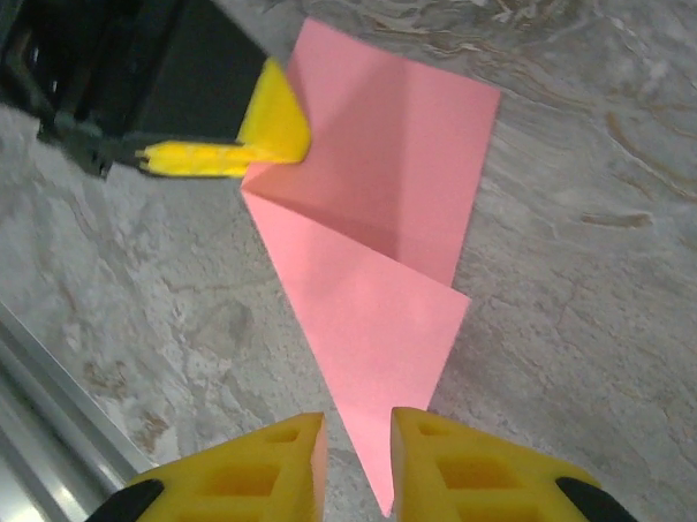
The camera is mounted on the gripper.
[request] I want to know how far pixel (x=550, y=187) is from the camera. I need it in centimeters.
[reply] 19.0cm
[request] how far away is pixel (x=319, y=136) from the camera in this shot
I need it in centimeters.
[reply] 20.4cm
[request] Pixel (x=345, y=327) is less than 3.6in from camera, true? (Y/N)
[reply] N
